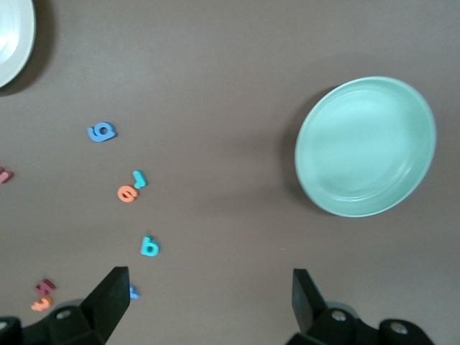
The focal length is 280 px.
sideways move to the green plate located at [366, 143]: 8.3 inches right
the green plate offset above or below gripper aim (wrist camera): 3.0 inches up
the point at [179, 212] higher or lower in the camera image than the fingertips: higher
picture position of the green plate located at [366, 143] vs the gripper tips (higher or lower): higher
